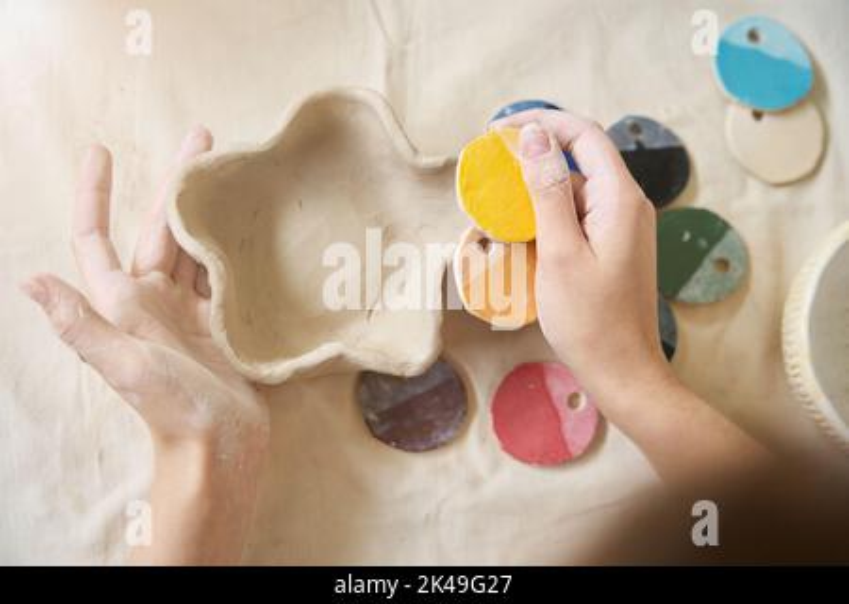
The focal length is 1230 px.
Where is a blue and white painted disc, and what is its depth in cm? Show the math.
Location: (763, 65)
Opposite edges: (723, 33), (804, 97)
Apparent size = √((804 − 723)² + (97 − 33)²) = 103 px
Real size ≈ 6.1 cm
Depth = focal length × real size / apparent size = 1230 × 6.1 / 103 = 72.8 cm
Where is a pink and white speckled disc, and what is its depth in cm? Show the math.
Location: (544, 414)
Opposite edges: (504, 378), (582, 452)
Apparent size = √((582 − 504)² + (452 − 378)²) = 108 px
Real size ≈ 5.9 cm
Depth = focal length × real size / apparent size = 1230 × 5.9 / 108 = 67.2 cm
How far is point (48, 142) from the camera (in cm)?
71.1
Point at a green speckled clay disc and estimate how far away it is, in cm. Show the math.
Location: (699, 255)
Opposite edges: (668, 210), (725, 297)
Apparent size = √((725 − 668)² + (297 − 210)²) = 104 px
Real size ≈ 5.9 cm
Depth = focal length × real size / apparent size = 1230 × 5.9 / 104 = 69.8 cm
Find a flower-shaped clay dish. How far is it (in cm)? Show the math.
Location: (300, 229)
Opposite edges: (282, 380), (357, 89)
Apparent size = √((357 − 282)² + (380 − 89)²) = 301 px
Real size ≈ 16.4 cm
Depth = focal length × real size / apparent size = 1230 × 16.4 / 301 = 67.0 cm
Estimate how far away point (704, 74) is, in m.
0.728
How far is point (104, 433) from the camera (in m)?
0.678
